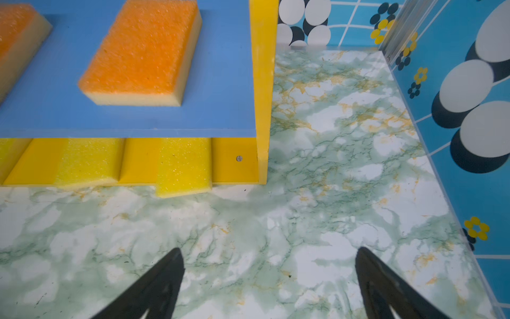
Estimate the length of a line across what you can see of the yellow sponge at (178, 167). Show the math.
Real size ≈ 7.4 cm
Edges: (158, 167), (211, 167)
Size in pixels = 211 − 158 = 53 px
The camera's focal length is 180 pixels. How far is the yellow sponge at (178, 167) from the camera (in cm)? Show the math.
Distance from the camera = focal length × real size / size in pixels = 180 × 7.4 / 53 = 25.1 cm
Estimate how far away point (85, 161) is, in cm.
24.8
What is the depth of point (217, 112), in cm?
15.7
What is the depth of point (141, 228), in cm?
24.5
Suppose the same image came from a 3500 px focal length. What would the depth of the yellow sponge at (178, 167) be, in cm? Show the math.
Distance from the camera = focal length × real size / size in pixels = 3500 × 7.4 / 53 = 488.7 cm
